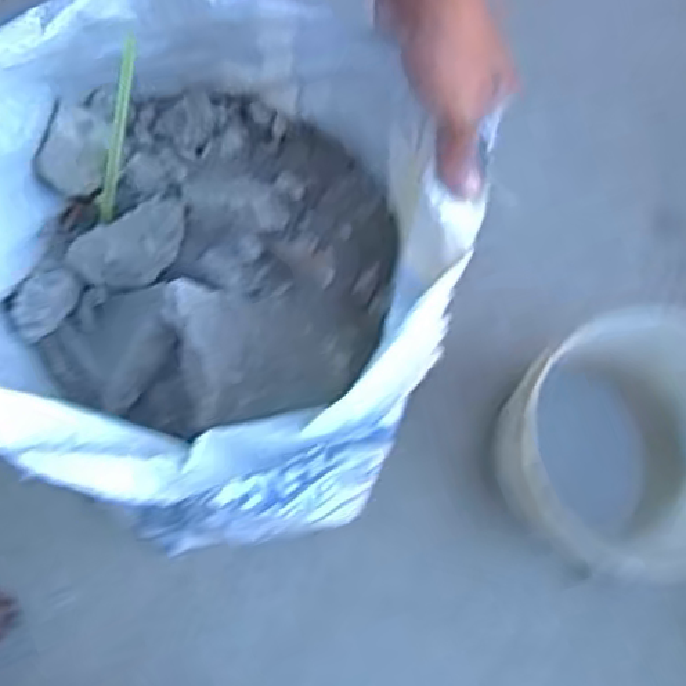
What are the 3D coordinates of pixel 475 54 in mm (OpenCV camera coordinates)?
(63, -138, 434)

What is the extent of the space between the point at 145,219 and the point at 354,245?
143mm

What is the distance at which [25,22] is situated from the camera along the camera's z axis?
48.7 cm

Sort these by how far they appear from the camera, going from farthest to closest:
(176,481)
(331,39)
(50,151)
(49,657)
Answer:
(49,657), (50,151), (331,39), (176,481)

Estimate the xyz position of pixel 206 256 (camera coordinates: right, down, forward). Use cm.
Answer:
(-9.3, -5.9, 61.0)

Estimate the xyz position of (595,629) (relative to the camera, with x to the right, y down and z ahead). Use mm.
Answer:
(236, 269, 880)

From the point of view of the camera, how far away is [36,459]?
0.420m

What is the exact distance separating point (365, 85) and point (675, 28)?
2.325 ft

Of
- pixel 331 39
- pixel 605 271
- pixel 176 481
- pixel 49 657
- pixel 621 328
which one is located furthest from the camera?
pixel 605 271

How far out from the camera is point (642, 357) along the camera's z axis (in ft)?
2.599

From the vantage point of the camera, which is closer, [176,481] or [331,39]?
[176,481]

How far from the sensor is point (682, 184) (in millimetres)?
977

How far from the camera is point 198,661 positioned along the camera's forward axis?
0.878 m

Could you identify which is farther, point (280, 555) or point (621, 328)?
point (280, 555)

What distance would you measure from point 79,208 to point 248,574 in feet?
1.404

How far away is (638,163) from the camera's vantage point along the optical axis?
1.005 meters

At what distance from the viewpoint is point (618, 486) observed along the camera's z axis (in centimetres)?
82.3

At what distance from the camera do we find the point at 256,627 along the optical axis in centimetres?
89.0

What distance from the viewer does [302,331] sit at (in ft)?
1.957

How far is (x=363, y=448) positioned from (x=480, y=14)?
0.244 m

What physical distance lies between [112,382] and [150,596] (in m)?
0.343

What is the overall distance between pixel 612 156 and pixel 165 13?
0.637m

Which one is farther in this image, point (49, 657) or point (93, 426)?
point (49, 657)
